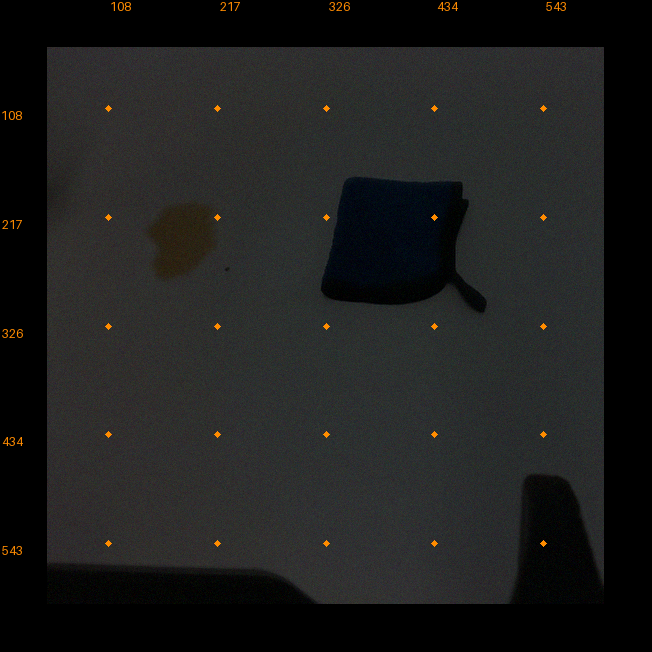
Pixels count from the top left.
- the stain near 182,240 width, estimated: 5.1 cm
